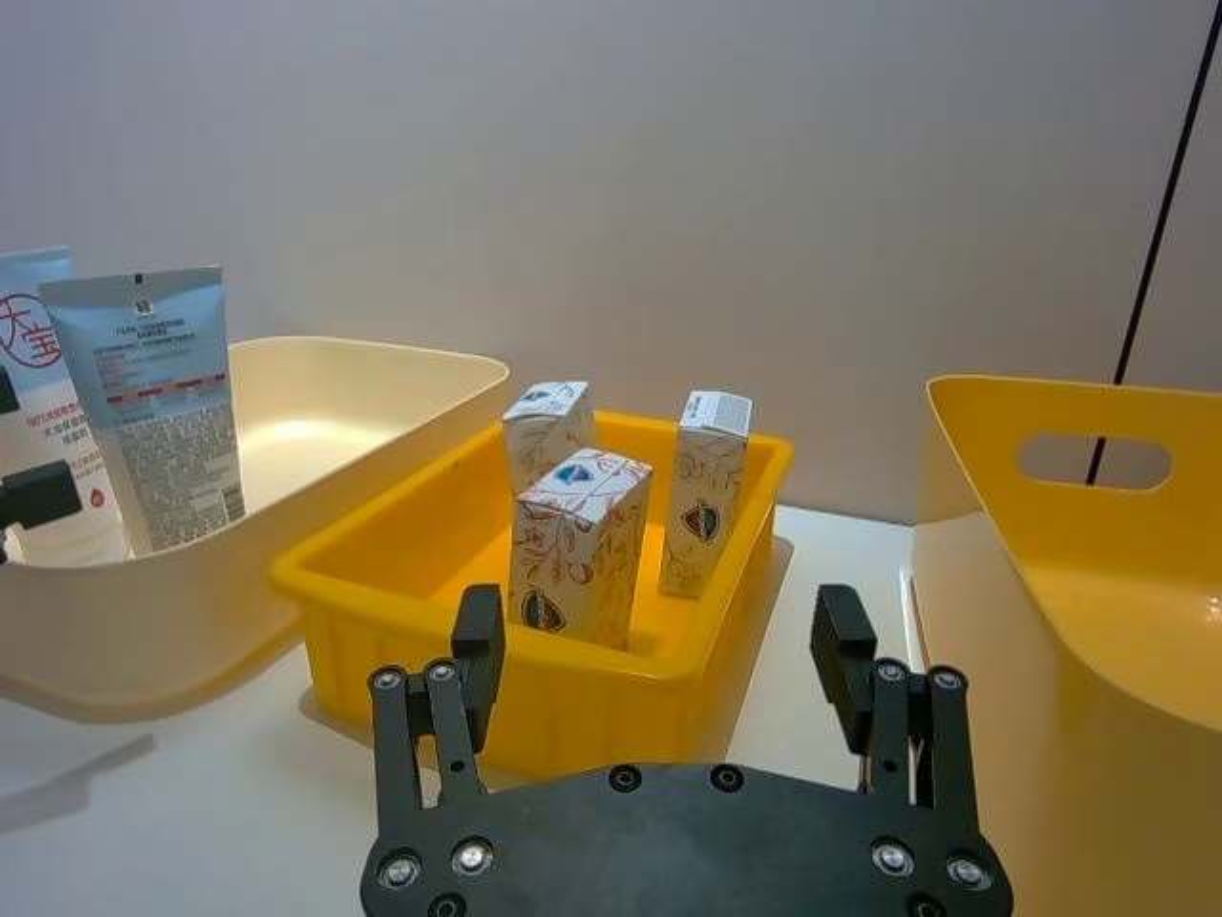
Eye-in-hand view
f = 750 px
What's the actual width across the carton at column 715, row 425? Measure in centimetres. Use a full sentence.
A grasp on the carton at column 715, row 425 requires a jaw opening of about 3.2 cm.
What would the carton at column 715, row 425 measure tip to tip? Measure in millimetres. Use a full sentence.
The maximum extent of the carton at column 715, row 425 is roughly 111 mm.
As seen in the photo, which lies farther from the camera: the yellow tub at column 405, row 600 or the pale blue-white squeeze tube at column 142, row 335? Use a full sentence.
Comparing how far the yellow tub at column 405, row 600 and the pale blue-white squeeze tube at column 142, row 335 are from the camera, the farther is the pale blue-white squeeze tube.
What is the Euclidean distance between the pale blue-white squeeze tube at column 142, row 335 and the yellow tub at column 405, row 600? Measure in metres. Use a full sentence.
A string stretched from the pale blue-white squeeze tube at column 142, row 335 to the yellow tub at column 405, row 600 would measure 0.182 m.
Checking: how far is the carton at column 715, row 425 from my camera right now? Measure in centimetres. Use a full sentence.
In this image, the depth of the carton at column 715, row 425 is roughly 37.3 cm.
